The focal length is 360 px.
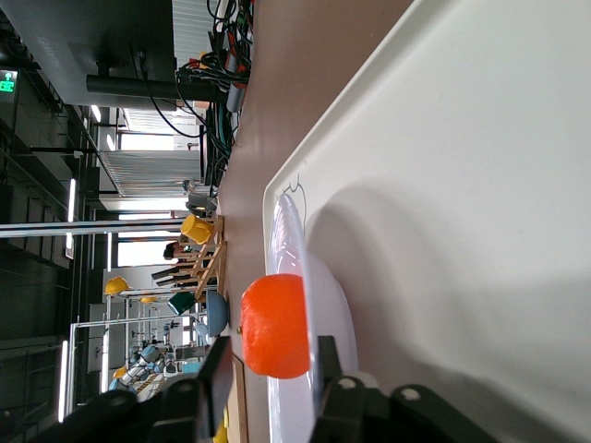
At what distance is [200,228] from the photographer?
1062mm

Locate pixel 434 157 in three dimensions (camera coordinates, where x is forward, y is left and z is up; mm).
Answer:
(151, -58, 28)

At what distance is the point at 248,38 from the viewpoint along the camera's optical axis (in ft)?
1.99

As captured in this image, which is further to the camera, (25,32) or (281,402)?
(25,32)

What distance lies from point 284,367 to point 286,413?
10.3 cm

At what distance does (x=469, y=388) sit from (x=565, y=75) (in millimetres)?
110

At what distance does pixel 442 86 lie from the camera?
0.14 meters

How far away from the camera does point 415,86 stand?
162 millimetres

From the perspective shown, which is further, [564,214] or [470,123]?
[470,123]

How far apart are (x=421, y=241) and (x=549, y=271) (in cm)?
6.1

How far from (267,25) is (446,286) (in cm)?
44.7

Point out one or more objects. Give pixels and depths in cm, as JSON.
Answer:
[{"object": "orange", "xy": [274, 325], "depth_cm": 20.1}, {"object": "plate", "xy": [332, 314], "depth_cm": 18.4}]

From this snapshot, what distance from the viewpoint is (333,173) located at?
25.4cm

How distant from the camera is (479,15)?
0.12 m

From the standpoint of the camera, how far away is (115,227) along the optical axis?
1304 mm

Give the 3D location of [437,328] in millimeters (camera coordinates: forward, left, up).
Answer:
(151, -59, -45)

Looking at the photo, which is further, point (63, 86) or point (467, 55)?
point (63, 86)

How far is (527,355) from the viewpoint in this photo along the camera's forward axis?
0.11 metres
